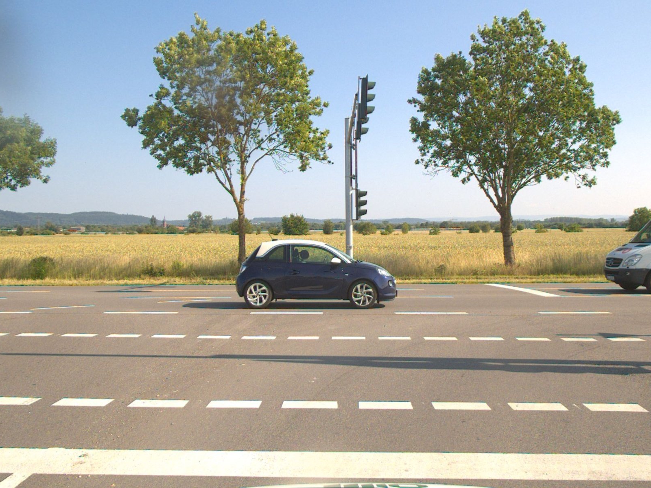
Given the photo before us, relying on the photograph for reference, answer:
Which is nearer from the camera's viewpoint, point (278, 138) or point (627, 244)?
point (627, 244)

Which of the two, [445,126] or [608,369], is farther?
[445,126]

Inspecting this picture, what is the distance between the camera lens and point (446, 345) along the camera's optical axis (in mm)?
9286

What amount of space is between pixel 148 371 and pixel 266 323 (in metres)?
4.32

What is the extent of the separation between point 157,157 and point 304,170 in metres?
7.91

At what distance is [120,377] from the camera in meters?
7.21

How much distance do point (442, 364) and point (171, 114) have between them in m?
28.6

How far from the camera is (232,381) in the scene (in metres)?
7.06

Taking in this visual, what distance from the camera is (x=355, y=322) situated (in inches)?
468

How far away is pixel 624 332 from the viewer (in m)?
10.3

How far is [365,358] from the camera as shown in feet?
27.2

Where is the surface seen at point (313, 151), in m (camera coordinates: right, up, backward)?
(-0.66, 4.65, -34.74)

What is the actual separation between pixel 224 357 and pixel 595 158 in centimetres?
2780

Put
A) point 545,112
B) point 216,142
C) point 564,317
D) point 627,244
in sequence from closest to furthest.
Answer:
point 564,317, point 627,244, point 545,112, point 216,142

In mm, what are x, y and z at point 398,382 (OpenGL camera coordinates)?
(759, -1386, -6860)

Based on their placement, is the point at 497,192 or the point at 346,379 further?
the point at 497,192

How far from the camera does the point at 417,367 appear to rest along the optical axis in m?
7.64

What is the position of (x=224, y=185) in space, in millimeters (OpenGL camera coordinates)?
(-5284, 2902, -34409)

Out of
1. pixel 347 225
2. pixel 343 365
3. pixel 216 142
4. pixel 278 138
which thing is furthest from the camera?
pixel 216 142

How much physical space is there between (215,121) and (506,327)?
2438cm

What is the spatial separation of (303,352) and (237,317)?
4.26 metres

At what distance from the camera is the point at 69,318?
41.4ft

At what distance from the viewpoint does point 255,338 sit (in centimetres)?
997
